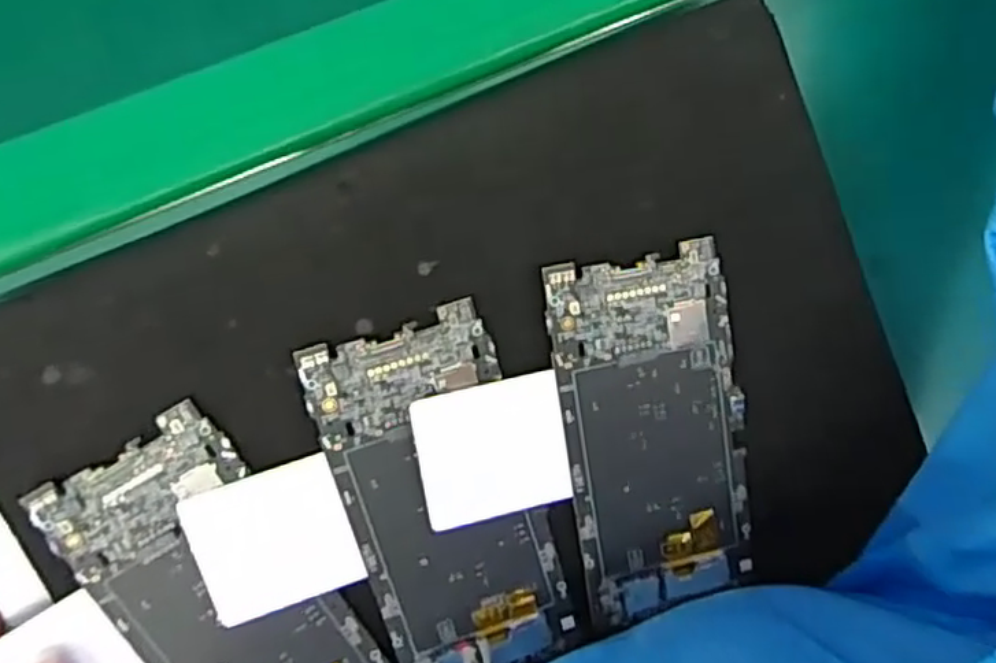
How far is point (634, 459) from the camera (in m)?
0.335
